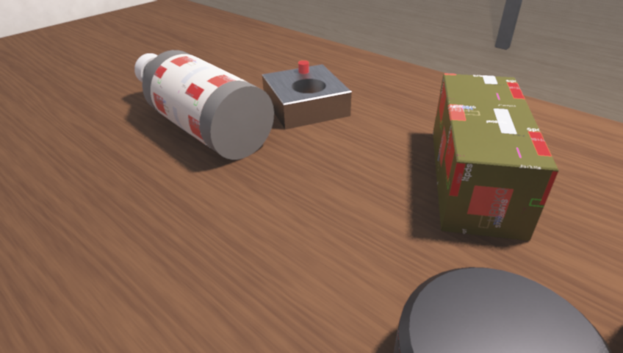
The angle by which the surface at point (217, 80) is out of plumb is 84°.
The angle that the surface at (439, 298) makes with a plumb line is 90°.
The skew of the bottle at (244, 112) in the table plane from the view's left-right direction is 46°.
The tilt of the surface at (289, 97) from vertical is 90°.
